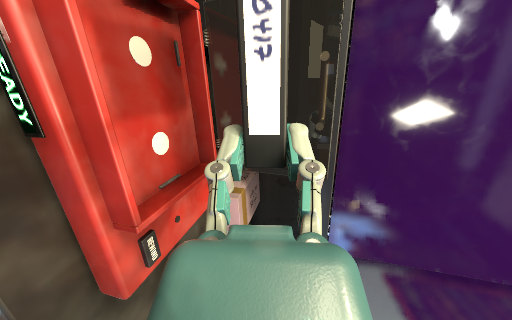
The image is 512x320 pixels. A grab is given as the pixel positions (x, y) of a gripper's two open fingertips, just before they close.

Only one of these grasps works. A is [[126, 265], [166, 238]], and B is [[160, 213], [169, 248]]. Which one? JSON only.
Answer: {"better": "A", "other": "misses"}

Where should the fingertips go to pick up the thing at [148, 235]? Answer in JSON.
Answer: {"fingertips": [[133, 263], [161, 235]]}

